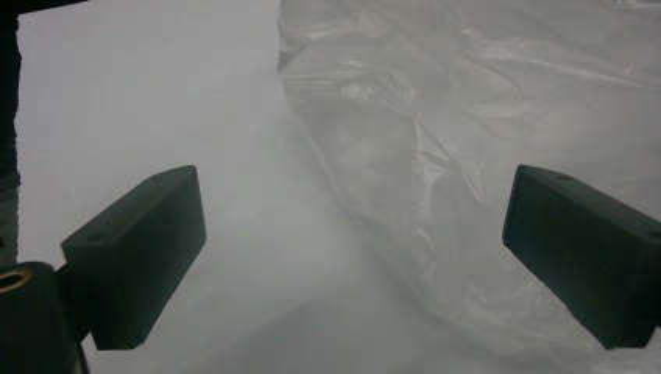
(1) How far away from the viewer does the bag at x=466, y=117 sit? Use meters.
Solution: 0.123 metres
(2) Pixel x=39, y=164 or pixel x=323, y=251: which one is nearer the camera?
Solution: pixel x=323, y=251
(3) what's the real distance pixel x=407, y=33 to the bag at x=466, y=117
Use meters.
Solution: 0.037 metres
(4) Tell me: pixel x=278, y=178 or pixel x=272, y=59, which is nearer the camera?
Solution: pixel x=278, y=178
